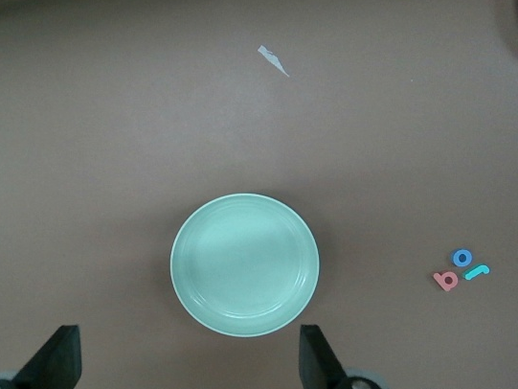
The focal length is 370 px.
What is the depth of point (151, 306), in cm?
53.1
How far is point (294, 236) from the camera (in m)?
0.505
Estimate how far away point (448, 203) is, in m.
0.500
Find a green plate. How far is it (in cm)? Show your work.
Position in the image: (244, 253)
Edge pixels: (170, 265), (318, 265)
Apparent size = 318 - 170 = 148 px
True size: about 19.8 cm
Distance from the camera = focal length * true size / apparent size = 370 * 19.8 / 148 = 49.5 cm
